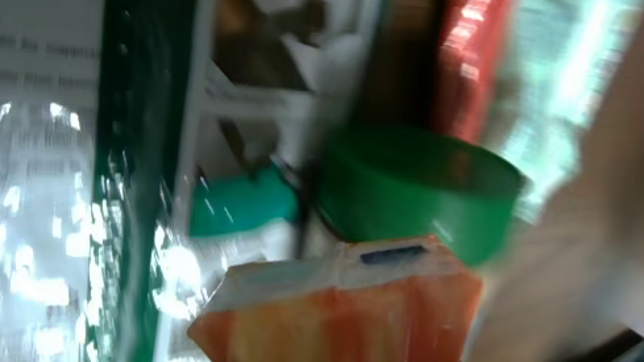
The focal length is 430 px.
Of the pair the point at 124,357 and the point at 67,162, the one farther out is the point at 124,357.
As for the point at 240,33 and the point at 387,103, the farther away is the point at 387,103.
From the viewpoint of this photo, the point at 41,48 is 10 cm away.
